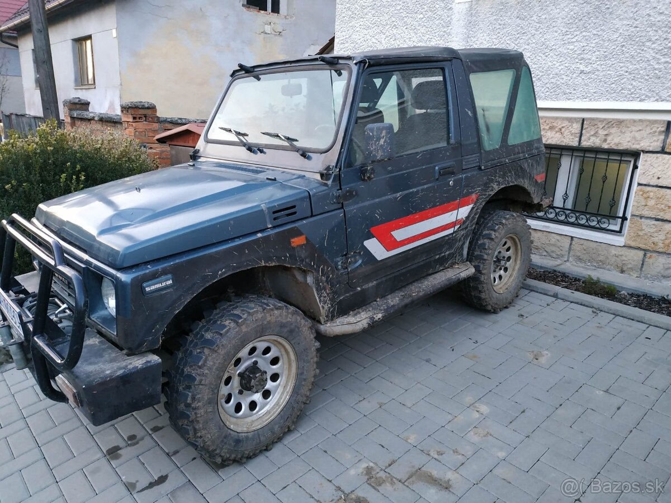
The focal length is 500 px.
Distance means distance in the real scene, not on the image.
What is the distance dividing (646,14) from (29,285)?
18.7 feet

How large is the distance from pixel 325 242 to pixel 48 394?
5.65ft

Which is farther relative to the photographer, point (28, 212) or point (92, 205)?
point (28, 212)

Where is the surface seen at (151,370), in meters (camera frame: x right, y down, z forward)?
(-0.88, 0.57, 2.39)

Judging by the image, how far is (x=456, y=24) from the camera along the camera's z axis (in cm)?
619

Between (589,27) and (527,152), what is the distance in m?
1.77

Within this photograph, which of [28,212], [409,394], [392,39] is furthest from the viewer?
[392,39]

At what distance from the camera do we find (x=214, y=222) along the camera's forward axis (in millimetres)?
2592

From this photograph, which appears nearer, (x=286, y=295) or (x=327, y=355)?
(x=286, y=295)

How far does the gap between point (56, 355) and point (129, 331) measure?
38 centimetres

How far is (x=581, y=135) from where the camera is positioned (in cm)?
539

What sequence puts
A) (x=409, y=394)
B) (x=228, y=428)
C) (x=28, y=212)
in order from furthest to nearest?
(x=28, y=212), (x=409, y=394), (x=228, y=428)

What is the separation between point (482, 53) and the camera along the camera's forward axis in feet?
13.5

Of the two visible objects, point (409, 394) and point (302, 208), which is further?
point (409, 394)

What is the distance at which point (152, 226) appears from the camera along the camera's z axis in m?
2.52

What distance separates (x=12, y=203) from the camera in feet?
15.7

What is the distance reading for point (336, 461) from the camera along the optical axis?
2906 millimetres

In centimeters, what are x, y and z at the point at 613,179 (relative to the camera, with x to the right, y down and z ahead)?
(309, -80, 554)

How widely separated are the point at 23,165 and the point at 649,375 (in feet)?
19.3

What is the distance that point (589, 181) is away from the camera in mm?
5727

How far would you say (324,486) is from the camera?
2729 mm

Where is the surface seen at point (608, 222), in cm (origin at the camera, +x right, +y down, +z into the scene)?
(302, -32, 552)

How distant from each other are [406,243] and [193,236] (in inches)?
65.0
